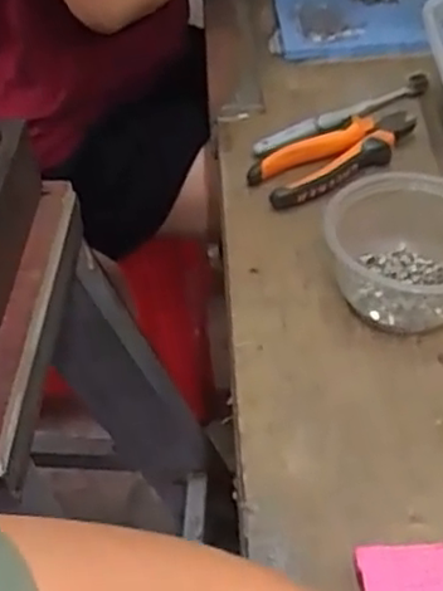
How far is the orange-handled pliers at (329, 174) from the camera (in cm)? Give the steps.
Edge pixels: (254, 185), (411, 115)
Physical size parallel to the image plane ≈ 14.0 cm
Size in the image = √((411 - 254)² + (185 - 115)²) = 172 px
Focal length ≈ 810 px
Depth = focal length · physical size / size in the image = 810 · 14.0 / 172 = 65.9 cm
